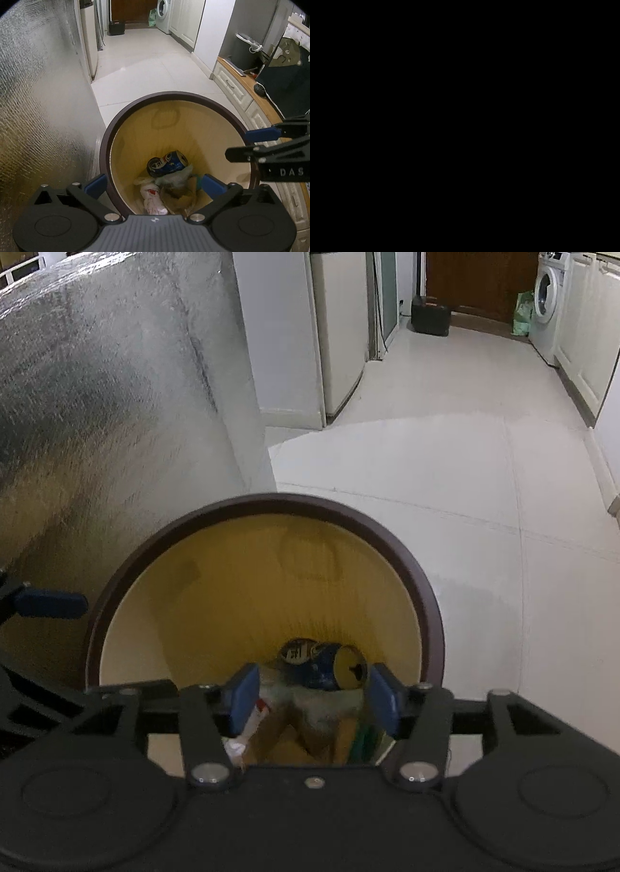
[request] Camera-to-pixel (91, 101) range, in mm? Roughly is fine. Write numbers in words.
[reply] Three hundred ninety-five millimetres.
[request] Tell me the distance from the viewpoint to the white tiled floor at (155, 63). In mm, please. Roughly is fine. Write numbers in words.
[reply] One thousand two hundred eighty-five millimetres.
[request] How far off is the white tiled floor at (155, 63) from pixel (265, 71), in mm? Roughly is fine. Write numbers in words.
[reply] One thousand five millimetres.
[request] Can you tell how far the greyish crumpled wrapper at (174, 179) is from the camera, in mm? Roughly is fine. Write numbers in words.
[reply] Three hundred eighty-six millimetres.
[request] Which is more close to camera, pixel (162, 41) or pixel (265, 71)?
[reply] Pixel (265, 71).
